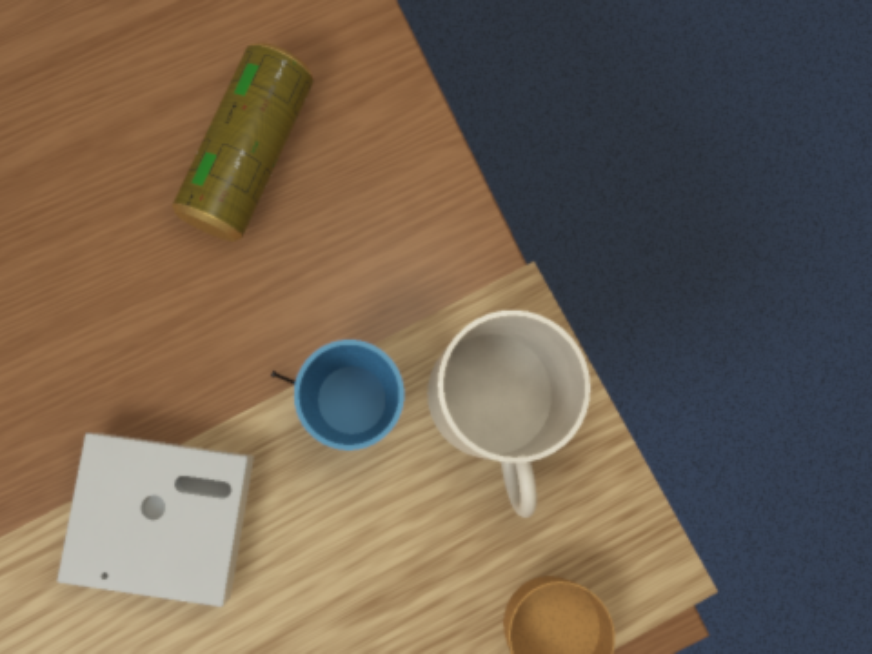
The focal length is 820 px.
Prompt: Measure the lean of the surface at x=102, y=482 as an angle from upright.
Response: Around 90°.

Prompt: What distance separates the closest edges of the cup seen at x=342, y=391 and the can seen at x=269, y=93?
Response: Around 10.7 cm.

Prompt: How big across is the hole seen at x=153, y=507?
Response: Around 1.6 cm.

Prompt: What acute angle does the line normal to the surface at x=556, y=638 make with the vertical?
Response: Around 0°.

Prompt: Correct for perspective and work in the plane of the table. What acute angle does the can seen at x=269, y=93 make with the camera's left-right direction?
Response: Around 68°.

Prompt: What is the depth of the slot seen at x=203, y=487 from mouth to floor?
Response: Around 1.8 cm.

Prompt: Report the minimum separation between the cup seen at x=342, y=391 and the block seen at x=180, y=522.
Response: Around 4.9 cm.

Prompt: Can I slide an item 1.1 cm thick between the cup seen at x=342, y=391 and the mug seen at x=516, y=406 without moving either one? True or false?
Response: True.

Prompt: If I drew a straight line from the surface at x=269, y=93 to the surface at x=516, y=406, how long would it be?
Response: Around 27.8 cm.

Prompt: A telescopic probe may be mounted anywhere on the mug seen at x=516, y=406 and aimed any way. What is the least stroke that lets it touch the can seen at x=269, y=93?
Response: Around 16.2 cm.

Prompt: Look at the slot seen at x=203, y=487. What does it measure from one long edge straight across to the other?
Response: Around 1.1 cm.

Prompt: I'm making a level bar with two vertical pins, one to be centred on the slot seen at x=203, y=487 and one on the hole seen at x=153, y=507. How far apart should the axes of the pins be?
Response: Around 3.5 cm.

